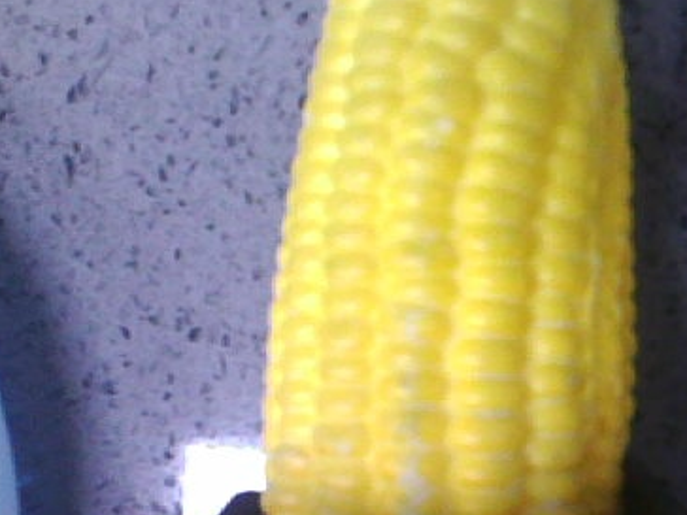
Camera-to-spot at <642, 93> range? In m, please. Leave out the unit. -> 0.139
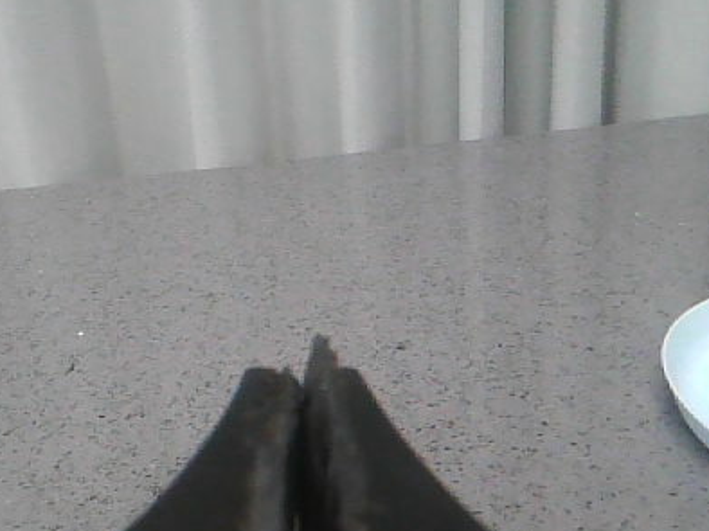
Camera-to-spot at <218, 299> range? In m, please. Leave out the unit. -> 0.545
